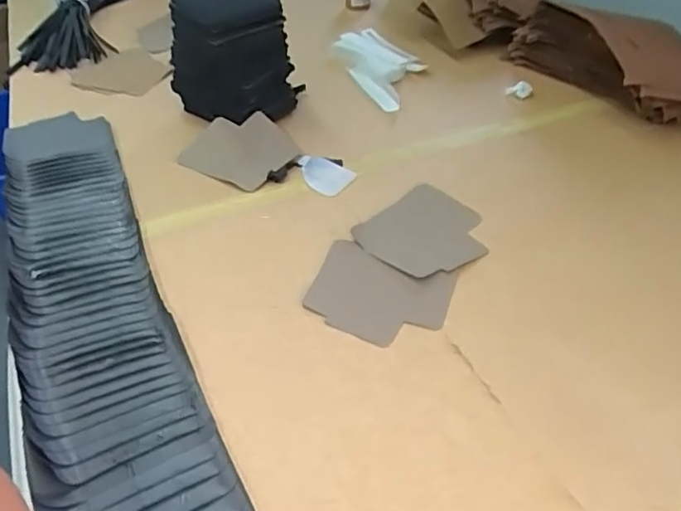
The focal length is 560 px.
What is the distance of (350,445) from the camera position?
54.7 centimetres

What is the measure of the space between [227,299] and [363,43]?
0.657 m

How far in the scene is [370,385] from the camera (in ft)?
1.967

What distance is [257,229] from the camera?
0.799 metres

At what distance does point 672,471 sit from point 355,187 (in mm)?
524

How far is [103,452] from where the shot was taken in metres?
0.547

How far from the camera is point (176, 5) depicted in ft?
3.178

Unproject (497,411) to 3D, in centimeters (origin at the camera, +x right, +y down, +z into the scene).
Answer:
(16.2, 16.1, 57.8)

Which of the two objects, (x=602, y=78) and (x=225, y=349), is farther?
(x=602, y=78)

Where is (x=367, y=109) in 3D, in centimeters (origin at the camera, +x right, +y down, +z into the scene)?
(5.0, -26.8, 102.9)

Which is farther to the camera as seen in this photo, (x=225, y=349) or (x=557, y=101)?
(x=557, y=101)

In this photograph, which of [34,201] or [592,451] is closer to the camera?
[592,451]

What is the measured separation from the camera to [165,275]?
783mm

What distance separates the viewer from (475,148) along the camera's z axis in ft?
3.062

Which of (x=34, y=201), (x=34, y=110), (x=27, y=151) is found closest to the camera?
(x=34, y=201)

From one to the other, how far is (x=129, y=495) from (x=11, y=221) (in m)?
0.477

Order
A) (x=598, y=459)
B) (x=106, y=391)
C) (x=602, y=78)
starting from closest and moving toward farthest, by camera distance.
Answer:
(x=598, y=459), (x=106, y=391), (x=602, y=78)

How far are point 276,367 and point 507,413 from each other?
25.0 centimetres

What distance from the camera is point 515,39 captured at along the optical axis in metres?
1.092

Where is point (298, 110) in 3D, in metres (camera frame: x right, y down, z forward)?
(-0.076, -0.264, 1.020)

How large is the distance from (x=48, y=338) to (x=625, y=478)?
633mm

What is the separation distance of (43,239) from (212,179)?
0.255 meters

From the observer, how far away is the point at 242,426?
0.571 m
